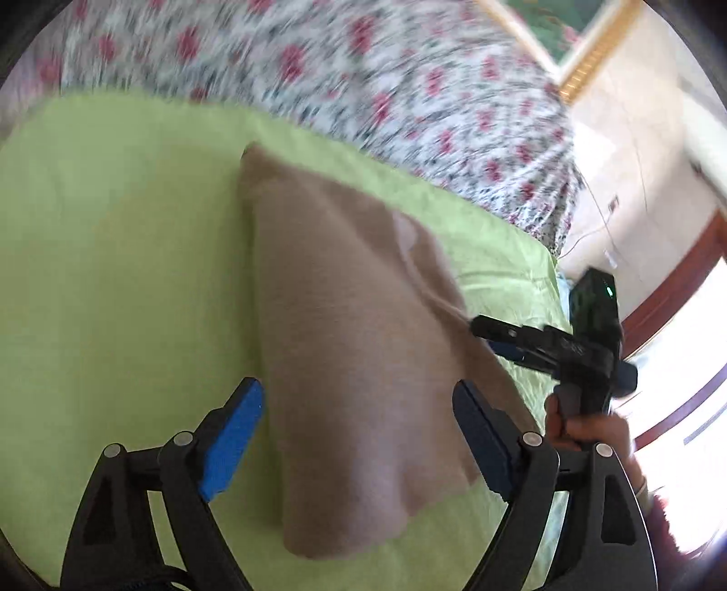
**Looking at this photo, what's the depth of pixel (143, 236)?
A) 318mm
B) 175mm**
B

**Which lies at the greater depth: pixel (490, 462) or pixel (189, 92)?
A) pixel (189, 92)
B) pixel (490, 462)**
A

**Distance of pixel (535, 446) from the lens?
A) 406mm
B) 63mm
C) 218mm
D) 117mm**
B

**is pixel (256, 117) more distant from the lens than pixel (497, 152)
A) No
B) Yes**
A

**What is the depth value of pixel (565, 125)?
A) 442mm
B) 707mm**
A

